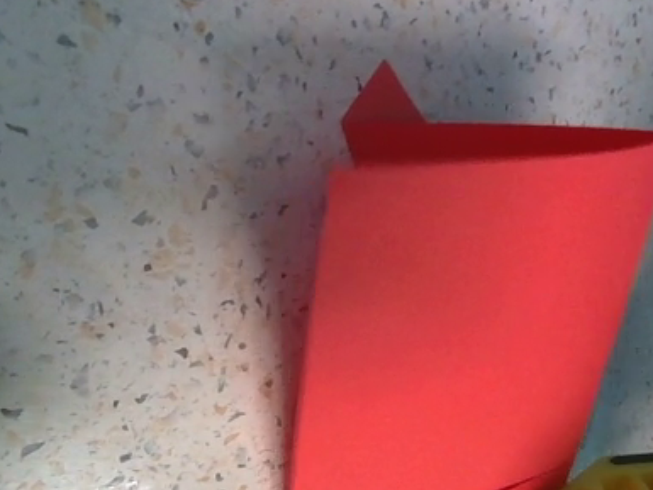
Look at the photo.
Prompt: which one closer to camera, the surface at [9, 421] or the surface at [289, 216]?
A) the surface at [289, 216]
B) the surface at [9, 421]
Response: B)

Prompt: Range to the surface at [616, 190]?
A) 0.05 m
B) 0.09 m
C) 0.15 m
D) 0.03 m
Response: C)

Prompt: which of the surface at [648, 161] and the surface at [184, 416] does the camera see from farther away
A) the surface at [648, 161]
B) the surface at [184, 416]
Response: A)

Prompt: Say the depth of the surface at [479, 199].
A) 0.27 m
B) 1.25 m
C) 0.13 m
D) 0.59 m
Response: C)

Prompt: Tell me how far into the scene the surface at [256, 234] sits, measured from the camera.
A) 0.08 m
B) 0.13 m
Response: B)

